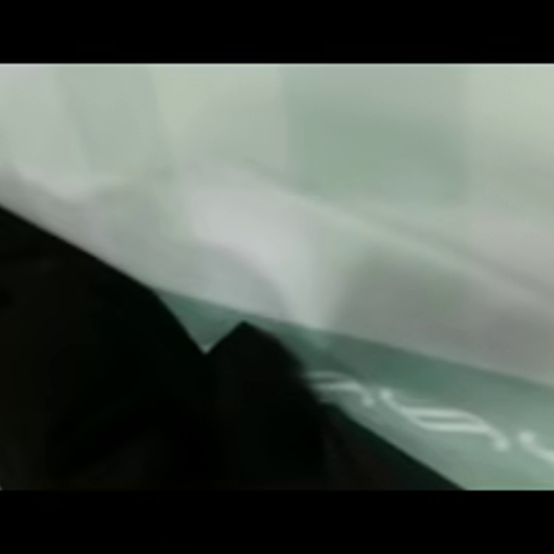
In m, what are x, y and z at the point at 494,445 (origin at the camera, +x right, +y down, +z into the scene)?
(0.058, 0.045, 0.158)

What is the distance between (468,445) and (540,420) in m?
0.03

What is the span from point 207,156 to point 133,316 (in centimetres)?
7.8

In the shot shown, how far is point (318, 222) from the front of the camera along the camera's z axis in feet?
0.50

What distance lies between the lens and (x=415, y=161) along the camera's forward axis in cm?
12.8

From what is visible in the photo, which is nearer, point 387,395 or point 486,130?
point 486,130

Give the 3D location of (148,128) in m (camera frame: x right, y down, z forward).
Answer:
(-0.037, -0.043, 0.169)

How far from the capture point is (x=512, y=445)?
0.505ft

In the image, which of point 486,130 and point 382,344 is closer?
point 486,130

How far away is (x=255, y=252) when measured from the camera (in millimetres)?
171

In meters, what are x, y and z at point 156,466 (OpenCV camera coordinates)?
(-0.034, 0.054, 0.161)

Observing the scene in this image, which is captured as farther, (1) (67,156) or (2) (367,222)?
(1) (67,156)

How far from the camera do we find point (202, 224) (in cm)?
17.8

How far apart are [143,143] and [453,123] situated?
9.3 centimetres

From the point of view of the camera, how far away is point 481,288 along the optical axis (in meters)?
0.13

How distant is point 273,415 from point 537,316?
0.281 ft

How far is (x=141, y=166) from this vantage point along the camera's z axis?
0.18 metres

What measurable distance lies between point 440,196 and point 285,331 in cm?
7.1

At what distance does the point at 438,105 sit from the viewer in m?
0.12

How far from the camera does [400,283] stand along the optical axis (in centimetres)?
14.7
